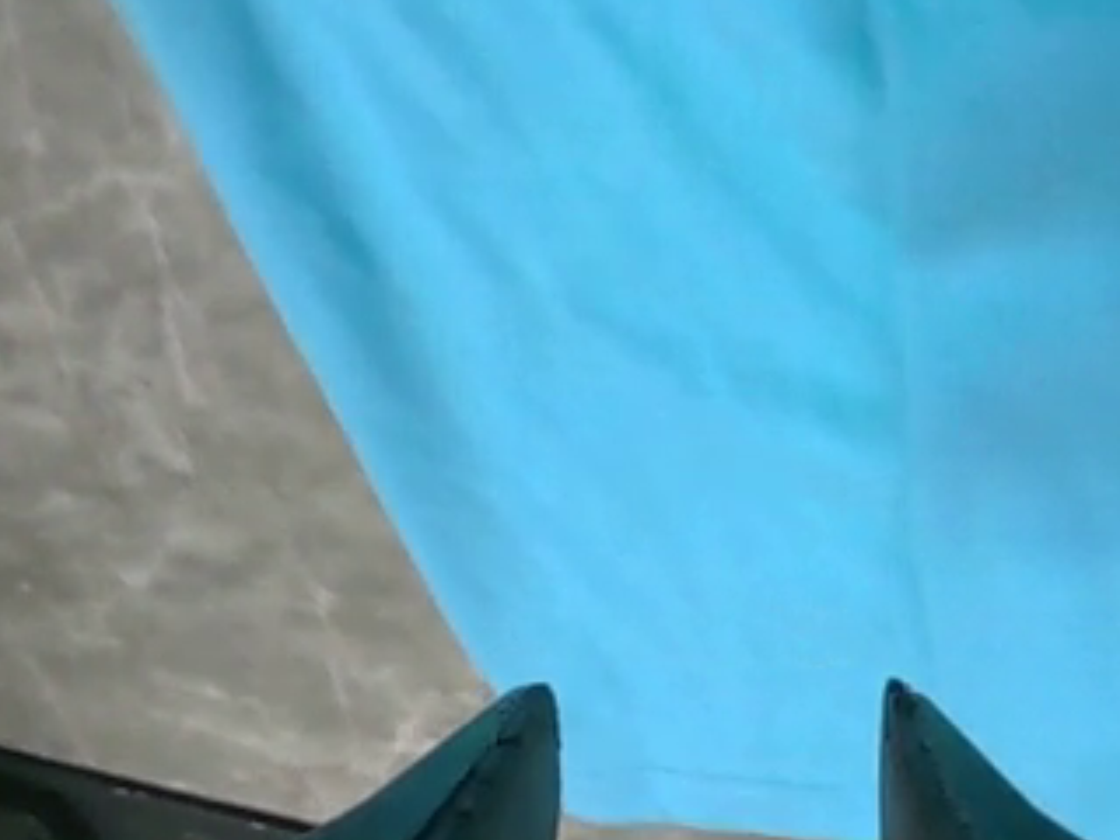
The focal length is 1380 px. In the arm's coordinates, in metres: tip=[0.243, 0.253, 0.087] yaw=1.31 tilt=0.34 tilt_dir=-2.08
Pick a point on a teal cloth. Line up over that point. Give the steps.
Teal cloth: pixel (1058, 222)
Where the gripper would land: (902, 320)
Offset right in the image ≈ 0.020 m
Offset up in the image ≈ 0.021 m
Image right, in the arm's axes = (cos(yaw), sin(yaw)) = (cos(1.31), sin(1.31)) = (0.258, 0.966)
Image up, in the arm's axes = (-sin(yaw), cos(yaw)) = (-0.966, 0.258)
Move = offset right * image right + offset up * image up = 0.020 * (0.258, 0.966) + 0.021 * (-0.966, 0.258) = (-0.015, 0.025) m
Goal = tip + move = (0.243, 0.253) + (-0.015, 0.025) = (0.228, 0.278) m
Length of the move = sqrt((-0.015)^2 + 0.025^2) = 0.029 m
Already lined up (within 0.02 m)? 0.029 >= 0.02, so no
